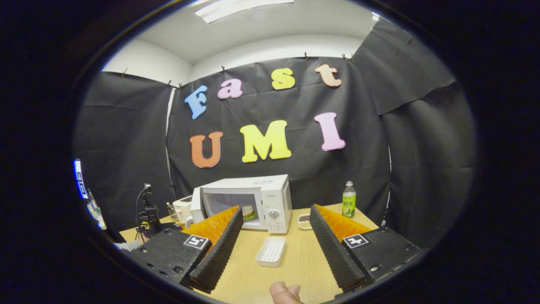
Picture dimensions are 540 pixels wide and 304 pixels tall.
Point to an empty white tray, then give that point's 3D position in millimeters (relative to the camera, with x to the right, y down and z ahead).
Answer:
(271, 251), at (-2, 371, 351)

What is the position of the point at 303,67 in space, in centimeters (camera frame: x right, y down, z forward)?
(28.5, -88.0, 95.6)

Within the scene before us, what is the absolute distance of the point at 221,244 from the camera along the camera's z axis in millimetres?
72

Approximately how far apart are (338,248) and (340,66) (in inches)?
55.79

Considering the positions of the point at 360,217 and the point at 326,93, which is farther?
the point at 326,93

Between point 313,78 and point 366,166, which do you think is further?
point 313,78

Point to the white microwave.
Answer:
[253,198]

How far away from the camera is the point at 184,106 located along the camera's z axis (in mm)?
1028

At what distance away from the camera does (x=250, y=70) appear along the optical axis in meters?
1.00

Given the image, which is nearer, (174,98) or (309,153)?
(309,153)

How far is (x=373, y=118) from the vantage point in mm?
786

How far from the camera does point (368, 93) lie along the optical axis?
0.80 meters

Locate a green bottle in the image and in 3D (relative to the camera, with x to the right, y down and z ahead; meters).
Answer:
[348, 204], at (0.336, 0.248, 0.487)

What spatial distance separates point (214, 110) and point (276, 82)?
22.29 inches

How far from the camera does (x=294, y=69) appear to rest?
960 millimetres

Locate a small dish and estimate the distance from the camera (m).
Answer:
(303, 219), 0.580 m

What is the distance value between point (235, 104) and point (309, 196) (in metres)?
0.95

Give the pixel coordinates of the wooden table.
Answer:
(295, 261)

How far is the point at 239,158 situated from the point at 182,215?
0.59 meters

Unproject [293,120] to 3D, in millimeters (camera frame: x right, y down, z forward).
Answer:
(159, -281, 933)

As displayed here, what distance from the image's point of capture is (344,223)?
9.3 centimetres

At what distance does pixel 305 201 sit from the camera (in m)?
0.88
